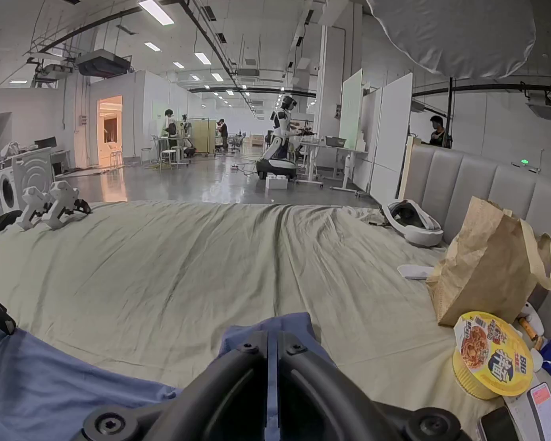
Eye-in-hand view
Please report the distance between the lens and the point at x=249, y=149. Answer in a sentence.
It's roughly 6.43 metres from the lens.
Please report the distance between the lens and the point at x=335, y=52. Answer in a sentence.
It's roughly 4.74 metres from the lens.
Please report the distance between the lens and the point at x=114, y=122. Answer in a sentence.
It's roughly 5.44 metres from the lens.
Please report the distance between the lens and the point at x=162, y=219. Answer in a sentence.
It's roughly 0.72 metres from the lens.
